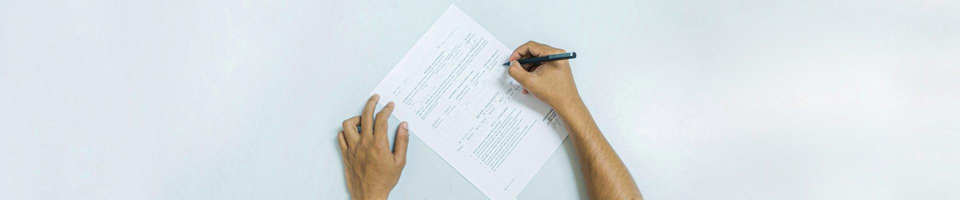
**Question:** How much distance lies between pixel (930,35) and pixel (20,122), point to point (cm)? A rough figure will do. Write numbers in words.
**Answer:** One hundred seventy-six centimetres.

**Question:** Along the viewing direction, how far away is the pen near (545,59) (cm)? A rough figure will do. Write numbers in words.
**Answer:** One hundred seven centimetres.

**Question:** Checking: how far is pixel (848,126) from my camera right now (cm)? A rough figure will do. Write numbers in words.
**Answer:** One hundred nineteen centimetres.

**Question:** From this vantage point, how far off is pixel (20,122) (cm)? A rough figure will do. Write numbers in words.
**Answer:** One hundred sixteen centimetres.

